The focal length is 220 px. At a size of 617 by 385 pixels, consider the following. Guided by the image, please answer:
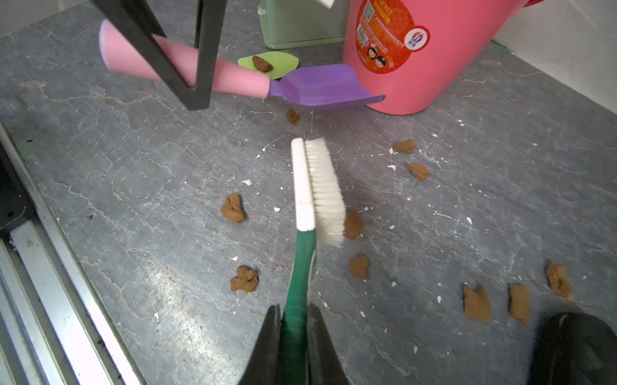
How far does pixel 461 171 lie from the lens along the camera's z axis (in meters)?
0.302

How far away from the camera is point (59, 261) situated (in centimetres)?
23.6

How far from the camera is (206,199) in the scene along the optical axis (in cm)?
26.8

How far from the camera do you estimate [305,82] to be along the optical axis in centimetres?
19.4

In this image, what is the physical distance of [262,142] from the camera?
30.3cm

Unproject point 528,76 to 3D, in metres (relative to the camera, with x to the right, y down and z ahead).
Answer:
(0.411, -0.193, 0.383)

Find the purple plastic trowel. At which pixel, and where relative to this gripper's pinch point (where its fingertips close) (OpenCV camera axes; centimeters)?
(320, 84), offset (2.1, -14.3, 10.3)

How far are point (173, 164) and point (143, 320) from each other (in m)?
0.168

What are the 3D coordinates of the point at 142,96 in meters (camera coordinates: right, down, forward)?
(-0.233, -0.136, 0.325)

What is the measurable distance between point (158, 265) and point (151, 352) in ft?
0.251

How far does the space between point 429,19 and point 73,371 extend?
0.458 m

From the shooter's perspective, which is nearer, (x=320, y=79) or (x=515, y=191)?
(x=320, y=79)

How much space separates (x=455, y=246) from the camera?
0.262 metres

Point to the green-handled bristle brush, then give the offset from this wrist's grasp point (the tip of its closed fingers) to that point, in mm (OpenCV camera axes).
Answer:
(326,190), offset (16, -52, 34)

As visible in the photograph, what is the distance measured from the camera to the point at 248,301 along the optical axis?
22.9 centimetres

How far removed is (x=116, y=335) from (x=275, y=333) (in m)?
0.239

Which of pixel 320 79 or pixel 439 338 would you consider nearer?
pixel 320 79

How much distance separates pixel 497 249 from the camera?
0.862 feet

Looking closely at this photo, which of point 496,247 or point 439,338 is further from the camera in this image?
point 496,247
